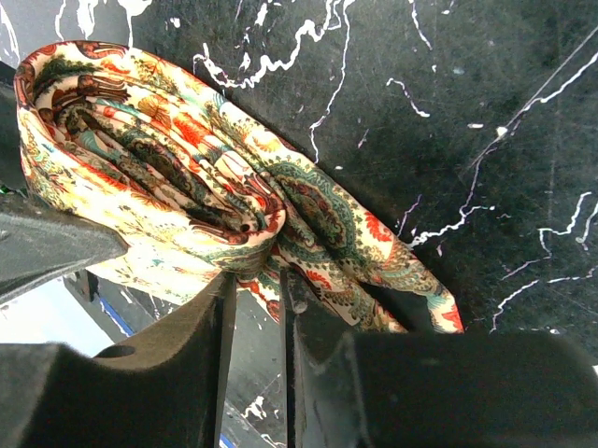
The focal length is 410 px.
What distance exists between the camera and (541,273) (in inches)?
3.88

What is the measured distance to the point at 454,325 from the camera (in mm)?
116

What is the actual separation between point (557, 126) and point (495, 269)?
0.038 m

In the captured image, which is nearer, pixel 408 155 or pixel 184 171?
pixel 408 155

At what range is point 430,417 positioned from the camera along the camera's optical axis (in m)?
0.030

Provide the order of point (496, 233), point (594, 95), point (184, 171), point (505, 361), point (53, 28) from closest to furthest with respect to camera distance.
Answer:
1. point (505, 361)
2. point (594, 95)
3. point (496, 233)
4. point (184, 171)
5. point (53, 28)

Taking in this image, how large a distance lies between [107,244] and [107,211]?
0.014 metres

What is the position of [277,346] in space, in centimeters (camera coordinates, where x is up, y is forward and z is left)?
(-5.8, 19.1, 1.1)

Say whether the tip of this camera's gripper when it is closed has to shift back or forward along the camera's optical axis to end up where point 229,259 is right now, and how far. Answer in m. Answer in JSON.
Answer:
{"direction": "back", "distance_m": 0.025}

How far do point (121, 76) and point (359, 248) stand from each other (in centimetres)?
9.5

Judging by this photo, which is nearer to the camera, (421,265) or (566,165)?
(566,165)

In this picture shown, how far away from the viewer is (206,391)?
9.8 cm

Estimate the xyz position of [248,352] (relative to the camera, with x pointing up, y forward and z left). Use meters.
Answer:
(-0.068, 0.213, 0.027)

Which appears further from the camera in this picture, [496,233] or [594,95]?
[496,233]

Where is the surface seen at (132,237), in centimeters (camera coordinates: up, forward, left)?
(-0.4, 12.7, 5.4)

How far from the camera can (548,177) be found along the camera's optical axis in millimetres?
88

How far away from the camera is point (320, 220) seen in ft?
0.415

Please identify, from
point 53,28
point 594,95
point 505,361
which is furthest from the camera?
point 53,28

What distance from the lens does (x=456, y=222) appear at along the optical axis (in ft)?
0.348

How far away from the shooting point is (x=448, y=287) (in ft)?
0.382

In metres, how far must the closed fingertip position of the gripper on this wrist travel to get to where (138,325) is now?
0.210

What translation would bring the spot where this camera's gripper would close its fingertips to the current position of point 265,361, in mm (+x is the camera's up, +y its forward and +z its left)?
(-52, 58, 1)

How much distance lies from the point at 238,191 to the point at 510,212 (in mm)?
77

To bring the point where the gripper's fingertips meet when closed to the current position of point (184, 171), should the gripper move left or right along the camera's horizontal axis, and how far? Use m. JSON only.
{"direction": "left", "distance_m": 0.022}

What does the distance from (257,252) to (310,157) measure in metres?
0.033

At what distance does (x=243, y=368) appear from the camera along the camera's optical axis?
0.742 ft
